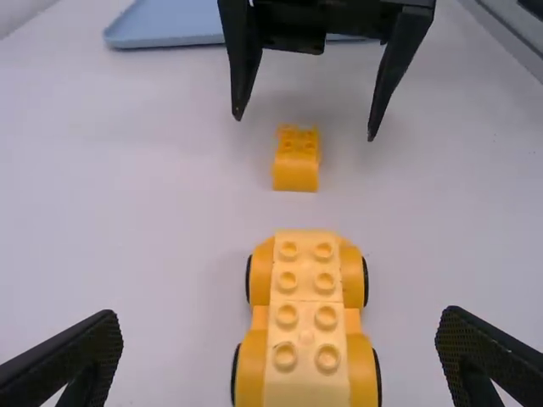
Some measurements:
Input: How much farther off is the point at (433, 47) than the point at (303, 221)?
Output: 17.3 centimeters
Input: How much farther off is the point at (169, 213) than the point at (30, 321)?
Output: 4.9 centimeters
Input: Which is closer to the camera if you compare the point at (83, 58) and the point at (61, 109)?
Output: the point at (61, 109)
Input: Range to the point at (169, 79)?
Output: 36.6 centimeters
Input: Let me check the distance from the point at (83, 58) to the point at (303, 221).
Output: 38.5 centimeters
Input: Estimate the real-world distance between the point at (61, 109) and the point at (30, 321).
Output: 23.8 centimeters
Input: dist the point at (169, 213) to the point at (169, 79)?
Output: 20.4 centimeters
